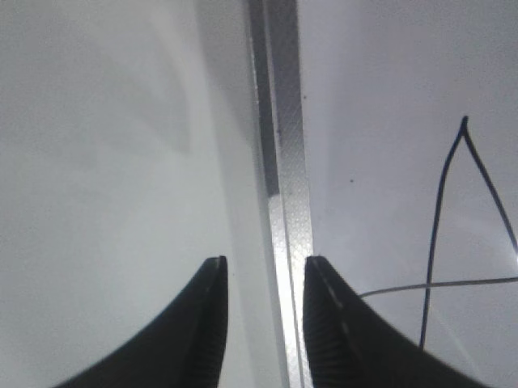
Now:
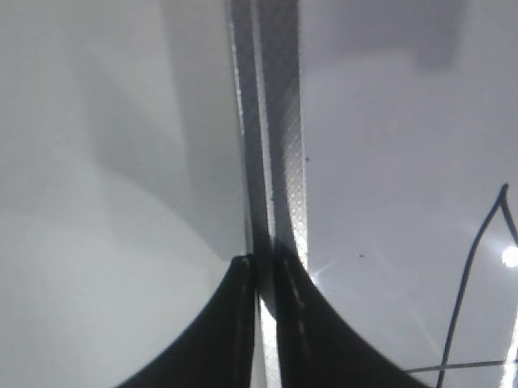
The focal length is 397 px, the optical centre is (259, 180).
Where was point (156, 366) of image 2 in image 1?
on the gripper
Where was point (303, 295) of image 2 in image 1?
on the gripper
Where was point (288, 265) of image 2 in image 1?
on the gripper
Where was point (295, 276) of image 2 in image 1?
on the gripper
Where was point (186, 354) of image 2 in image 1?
on the gripper
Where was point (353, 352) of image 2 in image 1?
on the gripper
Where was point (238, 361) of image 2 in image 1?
on the gripper
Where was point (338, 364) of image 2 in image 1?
on the gripper
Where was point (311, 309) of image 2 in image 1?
on the gripper
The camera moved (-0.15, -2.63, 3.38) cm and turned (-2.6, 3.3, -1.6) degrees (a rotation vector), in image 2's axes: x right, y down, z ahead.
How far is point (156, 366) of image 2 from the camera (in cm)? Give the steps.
Same point in image 1: it moves with the camera, so can't triangulate
Depth by eye: about 6.7 cm
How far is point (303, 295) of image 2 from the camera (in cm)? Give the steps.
Same point in image 1: it moves with the camera, so can't triangulate
Depth by eye: about 9.2 cm
